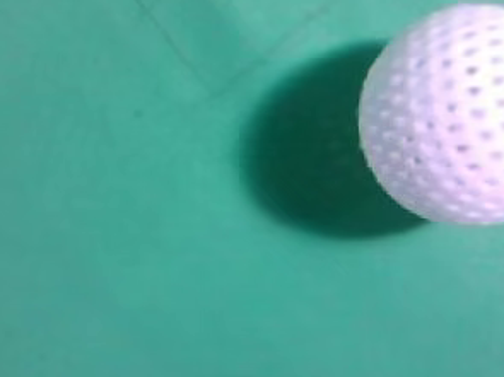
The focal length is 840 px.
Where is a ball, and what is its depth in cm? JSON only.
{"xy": [475, 104], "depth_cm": 13.4}
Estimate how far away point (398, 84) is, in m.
0.142
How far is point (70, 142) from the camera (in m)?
0.191
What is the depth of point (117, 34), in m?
0.187
